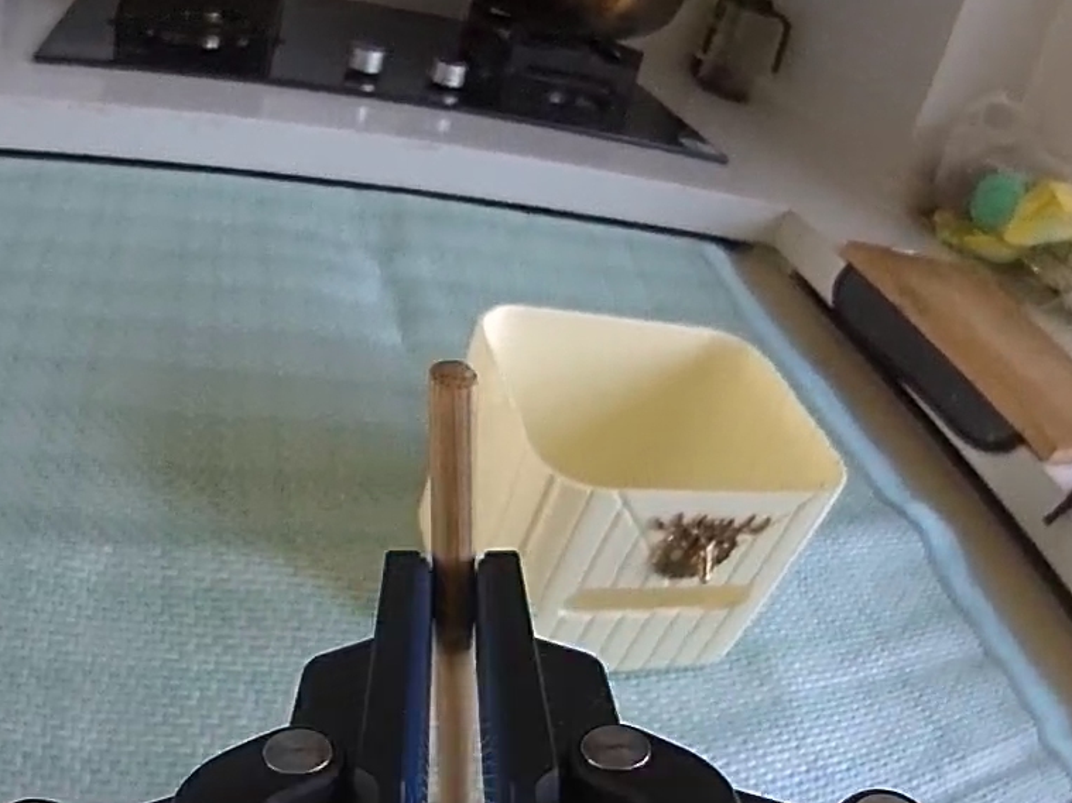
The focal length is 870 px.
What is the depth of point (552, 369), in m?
0.433
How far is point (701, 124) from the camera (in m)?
1.075
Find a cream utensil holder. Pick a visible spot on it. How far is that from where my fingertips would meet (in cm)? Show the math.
Where the fingertips would meet: at (441, 583), depth ≈ 13.1 cm
Cream utensil holder: at (674, 558), depth ≈ 34.9 cm
Ahead = object depth - fingertip depth = 34.9 - 13.1 = 21.8 cm
Right of the fingertips ≈ 9.7 cm
Down from the fingertips ≈ 5.0 cm
Distance = √(ahead² + right² + down²) = √(21.8² + 9.7² + 5.0²) = 24.4 cm
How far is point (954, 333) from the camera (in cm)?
67.8
